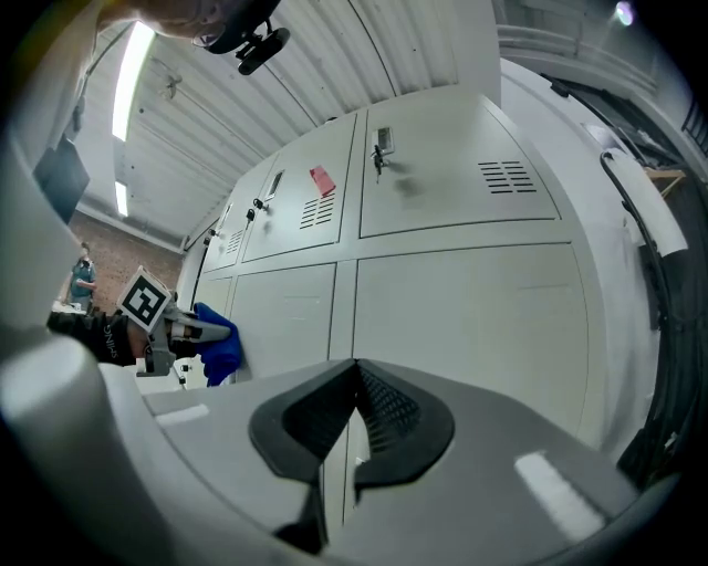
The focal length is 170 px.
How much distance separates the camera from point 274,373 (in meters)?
0.216

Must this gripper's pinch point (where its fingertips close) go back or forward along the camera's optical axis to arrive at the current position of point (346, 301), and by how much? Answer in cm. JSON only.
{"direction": "forward", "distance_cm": 9.4}

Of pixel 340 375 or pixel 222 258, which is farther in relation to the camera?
pixel 222 258

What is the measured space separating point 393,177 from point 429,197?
7.0cm

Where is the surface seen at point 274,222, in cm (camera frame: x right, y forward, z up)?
(-16.9, 31.8, 11.9)

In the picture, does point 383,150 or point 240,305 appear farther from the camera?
point 240,305

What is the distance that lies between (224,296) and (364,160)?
16.57 inches

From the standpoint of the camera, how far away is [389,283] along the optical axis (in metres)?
0.184

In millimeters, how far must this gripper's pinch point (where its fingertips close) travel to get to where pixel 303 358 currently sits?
125

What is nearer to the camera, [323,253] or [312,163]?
[323,253]

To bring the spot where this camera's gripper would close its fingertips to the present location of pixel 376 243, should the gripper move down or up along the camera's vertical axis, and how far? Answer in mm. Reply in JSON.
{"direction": "up", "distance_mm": 98}

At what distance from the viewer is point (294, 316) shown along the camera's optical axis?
22.8 cm

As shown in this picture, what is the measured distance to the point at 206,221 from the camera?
2350mm

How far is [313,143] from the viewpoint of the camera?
0.371 metres

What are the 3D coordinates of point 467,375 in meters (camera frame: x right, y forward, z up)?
(0.104, 0.126, -0.089)

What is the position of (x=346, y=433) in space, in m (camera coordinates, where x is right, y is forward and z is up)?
(-0.010, 0.151, -0.177)

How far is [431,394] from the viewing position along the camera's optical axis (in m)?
0.062

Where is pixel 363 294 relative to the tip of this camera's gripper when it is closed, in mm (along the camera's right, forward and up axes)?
(16, 87, 35)

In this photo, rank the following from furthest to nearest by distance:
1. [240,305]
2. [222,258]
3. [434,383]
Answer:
1. [222,258]
2. [240,305]
3. [434,383]

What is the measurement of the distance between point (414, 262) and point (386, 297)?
0.050 m

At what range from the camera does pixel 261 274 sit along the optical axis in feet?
0.944

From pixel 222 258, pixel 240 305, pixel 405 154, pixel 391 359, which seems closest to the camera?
pixel 391 359

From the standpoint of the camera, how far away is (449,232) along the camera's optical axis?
0.561 feet

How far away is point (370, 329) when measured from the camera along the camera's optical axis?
0.587ft

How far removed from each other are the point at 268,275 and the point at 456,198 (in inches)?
12.32

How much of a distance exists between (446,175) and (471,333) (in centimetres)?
20.2

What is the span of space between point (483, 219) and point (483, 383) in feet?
0.563
